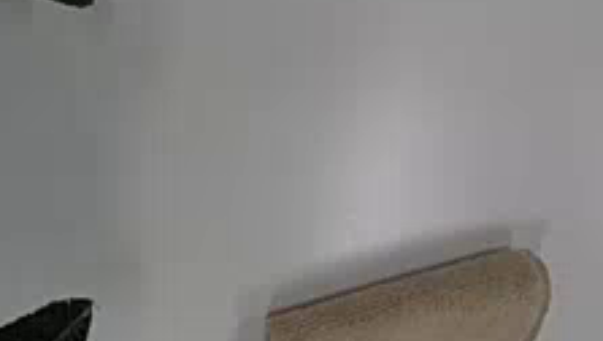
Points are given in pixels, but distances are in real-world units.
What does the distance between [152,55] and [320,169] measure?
0.314 ft

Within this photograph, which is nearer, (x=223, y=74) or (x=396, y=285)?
(x=223, y=74)

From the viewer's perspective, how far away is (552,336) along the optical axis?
45.7 centimetres

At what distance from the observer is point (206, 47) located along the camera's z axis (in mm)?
222

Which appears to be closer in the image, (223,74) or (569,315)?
(223,74)

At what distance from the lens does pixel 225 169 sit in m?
0.253

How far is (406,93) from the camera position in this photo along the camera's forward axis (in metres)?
0.273

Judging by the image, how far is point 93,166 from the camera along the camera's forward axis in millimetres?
228

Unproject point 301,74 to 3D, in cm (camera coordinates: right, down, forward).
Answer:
(0.0, -4.0, 24.5)

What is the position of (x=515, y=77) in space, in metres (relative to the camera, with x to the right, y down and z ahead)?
(0.110, -0.048, 0.296)

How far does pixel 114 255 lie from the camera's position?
253 mm

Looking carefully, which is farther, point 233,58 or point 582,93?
point 582,93

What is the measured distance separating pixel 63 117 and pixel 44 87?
1.3cm

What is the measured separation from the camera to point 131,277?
26.1cm

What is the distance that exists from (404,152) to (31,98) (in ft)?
0.555

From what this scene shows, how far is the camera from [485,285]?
1.110 feet

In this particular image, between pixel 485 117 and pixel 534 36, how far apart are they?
4.7 centimetres

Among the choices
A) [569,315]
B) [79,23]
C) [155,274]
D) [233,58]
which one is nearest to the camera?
[79,23]

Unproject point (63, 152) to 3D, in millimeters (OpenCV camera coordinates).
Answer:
(-88, -7, 220)

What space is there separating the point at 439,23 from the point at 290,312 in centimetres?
16.3

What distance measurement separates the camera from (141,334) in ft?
0.921

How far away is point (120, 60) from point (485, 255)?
0.810 ft

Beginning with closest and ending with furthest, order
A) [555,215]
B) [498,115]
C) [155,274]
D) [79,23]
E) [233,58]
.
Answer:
[79,23] → [233,58] → [155,274] → [498,115] → [555,215]
